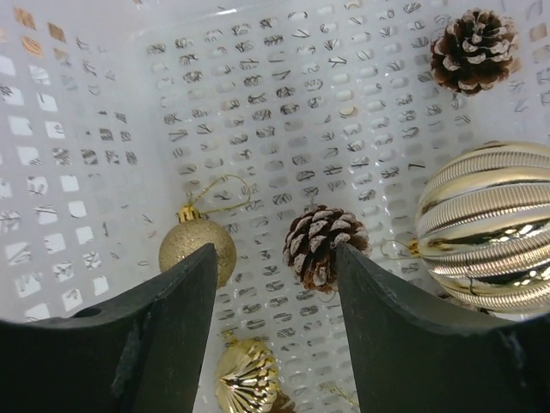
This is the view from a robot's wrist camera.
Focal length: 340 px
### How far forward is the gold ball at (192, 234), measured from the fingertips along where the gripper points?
1.3 cm

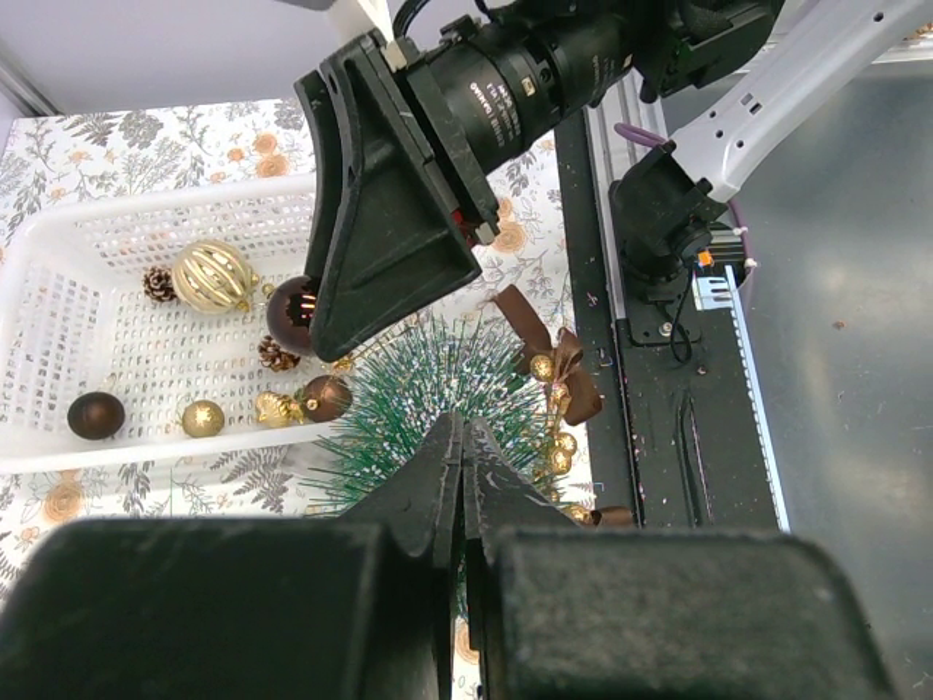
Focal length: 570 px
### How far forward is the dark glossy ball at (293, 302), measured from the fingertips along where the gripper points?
10.0 cm

